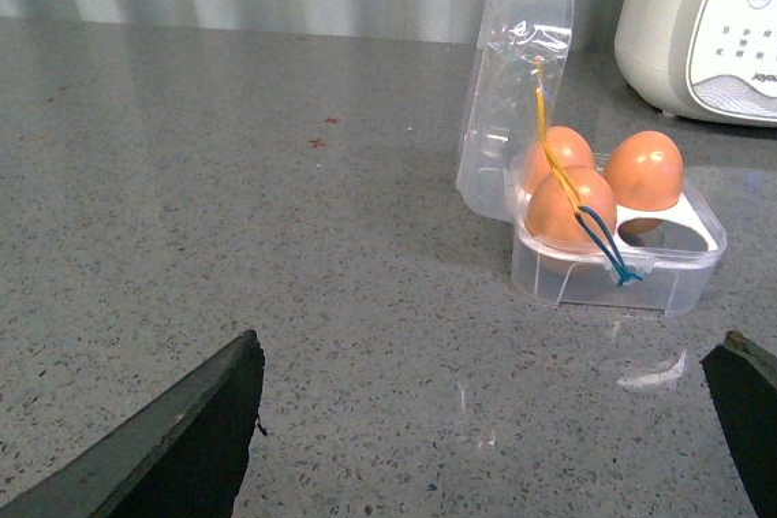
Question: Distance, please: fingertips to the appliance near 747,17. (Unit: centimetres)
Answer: 43

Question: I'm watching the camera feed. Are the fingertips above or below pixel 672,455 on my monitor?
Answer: above

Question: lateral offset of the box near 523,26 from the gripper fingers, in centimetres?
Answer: 3 to the right

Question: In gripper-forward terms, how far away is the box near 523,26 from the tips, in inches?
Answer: 6

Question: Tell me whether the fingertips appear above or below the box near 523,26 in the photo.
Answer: below

